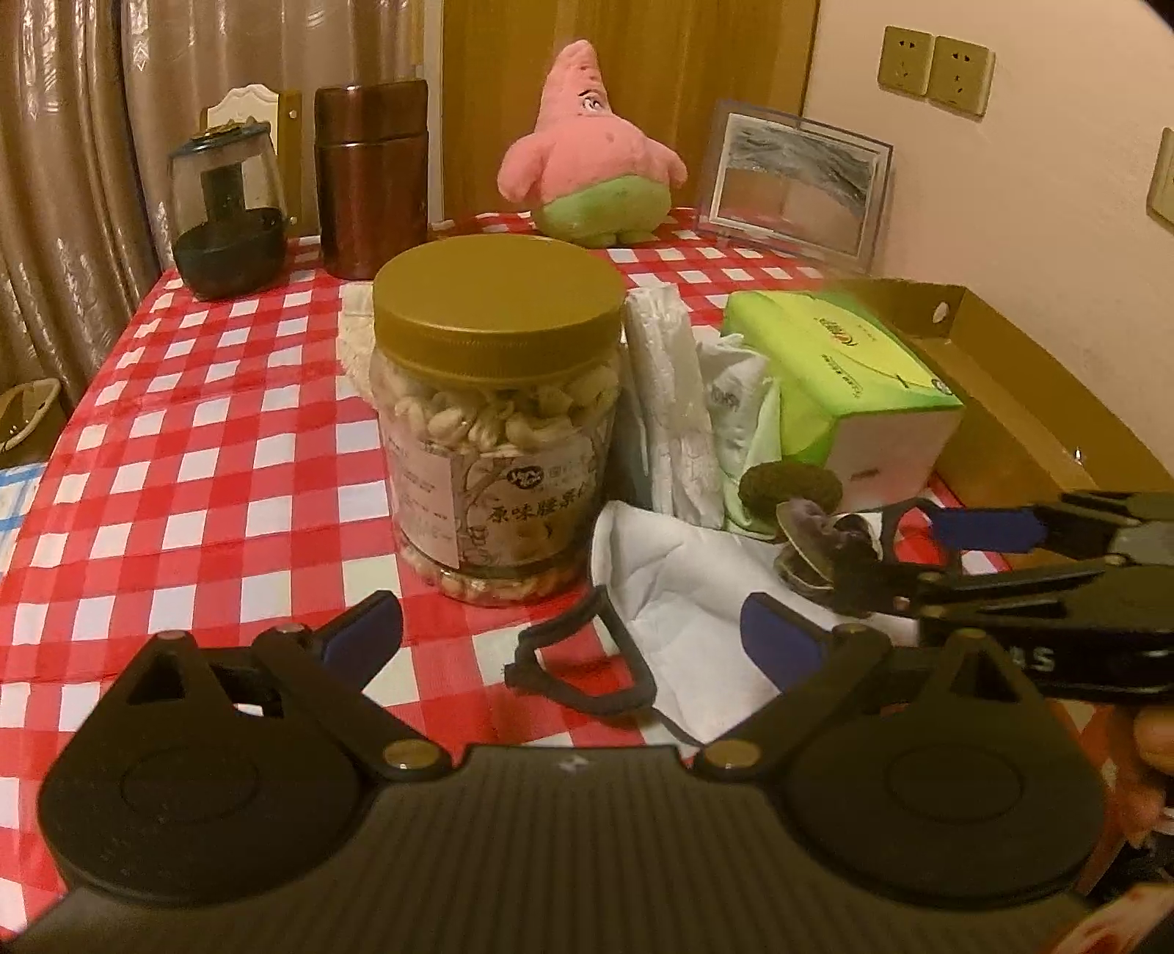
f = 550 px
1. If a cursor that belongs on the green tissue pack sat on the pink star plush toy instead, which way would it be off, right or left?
left
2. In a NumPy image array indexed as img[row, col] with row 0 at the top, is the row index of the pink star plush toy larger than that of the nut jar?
no
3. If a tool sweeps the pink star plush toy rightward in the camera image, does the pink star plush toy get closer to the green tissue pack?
yes
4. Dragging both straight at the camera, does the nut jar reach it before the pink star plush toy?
yes
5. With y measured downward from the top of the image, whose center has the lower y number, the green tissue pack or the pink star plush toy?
the pink star plush toy
